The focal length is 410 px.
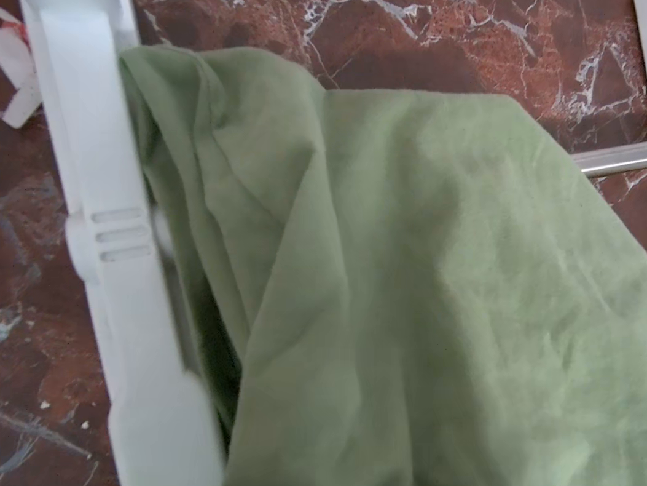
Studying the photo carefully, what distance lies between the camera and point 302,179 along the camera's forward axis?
11.5 centimetres

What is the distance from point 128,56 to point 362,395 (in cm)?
12.7

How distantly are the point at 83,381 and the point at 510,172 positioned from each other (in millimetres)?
185

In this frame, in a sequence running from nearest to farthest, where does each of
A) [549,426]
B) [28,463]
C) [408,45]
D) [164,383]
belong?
[549,426]
[164,383]
[28,463]
[408,45]

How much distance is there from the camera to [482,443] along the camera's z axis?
100mm

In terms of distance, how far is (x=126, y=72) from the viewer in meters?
0.15

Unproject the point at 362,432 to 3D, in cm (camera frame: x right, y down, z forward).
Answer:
(1.0, 4.5, 10.1)

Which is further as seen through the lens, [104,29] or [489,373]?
[104,29]

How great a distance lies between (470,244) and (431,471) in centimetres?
6.9

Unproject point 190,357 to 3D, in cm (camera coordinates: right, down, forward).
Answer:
(-4.4, 3.7, 14.7)

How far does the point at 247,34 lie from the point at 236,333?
0.15 m

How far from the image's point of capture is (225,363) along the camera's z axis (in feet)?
0.47

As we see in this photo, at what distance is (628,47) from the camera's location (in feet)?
0.95

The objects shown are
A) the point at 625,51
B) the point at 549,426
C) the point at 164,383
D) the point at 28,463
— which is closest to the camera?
the point at 549,426

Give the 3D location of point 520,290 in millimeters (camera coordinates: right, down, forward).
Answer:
(66, 15, 128)

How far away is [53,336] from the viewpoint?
17.7 centimetres

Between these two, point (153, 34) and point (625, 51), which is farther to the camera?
point (625, 51)

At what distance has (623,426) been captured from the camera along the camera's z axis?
0.11 metres

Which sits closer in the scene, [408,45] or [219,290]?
[219,290]

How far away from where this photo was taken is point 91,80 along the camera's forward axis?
152 millimetres

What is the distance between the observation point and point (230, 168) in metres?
0.13

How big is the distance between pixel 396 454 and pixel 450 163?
0.10 metres
